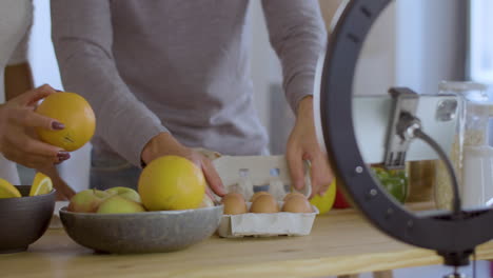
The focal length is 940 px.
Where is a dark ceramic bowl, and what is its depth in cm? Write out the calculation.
Location: (140, 229)
Opposite edges: (66, 231), (218, 224)
Apparent size = √((218 − 66)² + (231 − 224)²) = 152 px
True size ≈ 21.6 cm
Depth = focal length × true size / apparent size = 940 × 21.6 / 152 = 133.6 cm
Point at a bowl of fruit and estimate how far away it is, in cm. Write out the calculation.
Location: (144, 211)
Opposite edges: (64, 227), (222, 206)
Apparent size = √((222 − 64)² + (227 − 206)²) = 159 px
True size ≈ 22.8 cm
Depth = focal length × true size / apparent size = 940 × 22.8 / 159 = 134.8 cm
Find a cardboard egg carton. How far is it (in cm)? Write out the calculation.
Location: (257, 181)
Opposite edges: (225, 156), (296, 235)
Apparent size = √((296 − 225)² + (235 − 156)²) = 106 px
True size ≈ 19.7 cm
Depth = focal length × true size / apparent size = 940 × 19.7 / 106 = 174.7 cm
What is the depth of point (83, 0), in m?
1.80
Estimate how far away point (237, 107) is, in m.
2.23
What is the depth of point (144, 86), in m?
2.13
